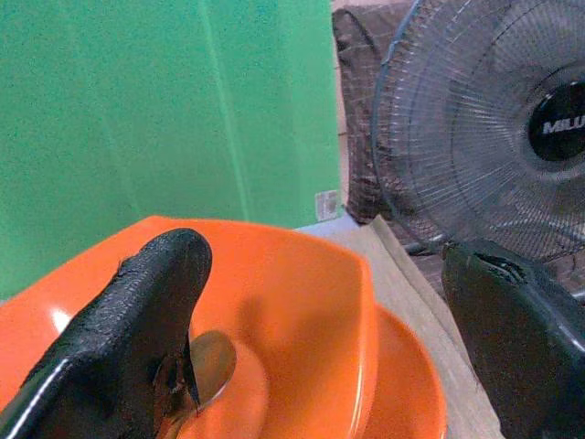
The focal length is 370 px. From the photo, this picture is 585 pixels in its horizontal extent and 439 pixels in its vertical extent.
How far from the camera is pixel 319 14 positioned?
0.937 ft

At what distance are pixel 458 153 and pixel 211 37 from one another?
336 millimetres

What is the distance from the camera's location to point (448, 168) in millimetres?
483

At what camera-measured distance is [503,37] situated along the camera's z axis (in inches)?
16.59

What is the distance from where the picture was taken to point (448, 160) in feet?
1.57

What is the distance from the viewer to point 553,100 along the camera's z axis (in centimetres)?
44.3

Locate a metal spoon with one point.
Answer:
(209,363)

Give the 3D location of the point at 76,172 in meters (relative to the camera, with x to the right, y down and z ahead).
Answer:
(-0.171, -0.034, 0.290)

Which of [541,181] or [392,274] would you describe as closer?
[392,274]

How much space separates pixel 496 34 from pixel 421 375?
403 mm

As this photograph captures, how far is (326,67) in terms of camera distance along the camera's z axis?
0.993 feet

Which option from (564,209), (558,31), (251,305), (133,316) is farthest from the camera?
(564,209)

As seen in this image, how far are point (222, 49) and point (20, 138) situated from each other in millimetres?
162

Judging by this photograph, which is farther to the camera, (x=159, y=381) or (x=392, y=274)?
(x=392, y=274)

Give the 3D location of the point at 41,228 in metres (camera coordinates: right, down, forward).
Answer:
(-0.207, 0.010, 0.302)

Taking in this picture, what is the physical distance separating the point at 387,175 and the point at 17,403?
0.51m

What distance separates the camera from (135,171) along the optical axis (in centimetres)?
30.0

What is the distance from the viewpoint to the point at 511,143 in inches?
18.21
